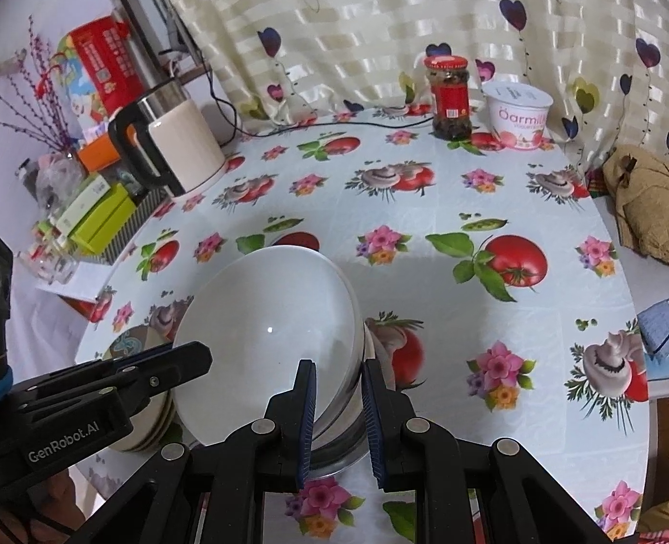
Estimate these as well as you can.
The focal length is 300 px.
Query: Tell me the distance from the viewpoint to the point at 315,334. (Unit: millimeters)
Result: Looks like 164 mm.
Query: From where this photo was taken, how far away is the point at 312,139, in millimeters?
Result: Somewhere near 529 mm.
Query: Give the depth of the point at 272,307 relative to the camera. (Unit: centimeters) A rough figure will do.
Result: Roughly 18 cm.
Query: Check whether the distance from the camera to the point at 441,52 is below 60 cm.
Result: yes
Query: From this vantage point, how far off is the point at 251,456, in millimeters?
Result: 62 mm or so.
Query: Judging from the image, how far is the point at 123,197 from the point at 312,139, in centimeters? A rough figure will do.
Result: That's roughly 42 cm.
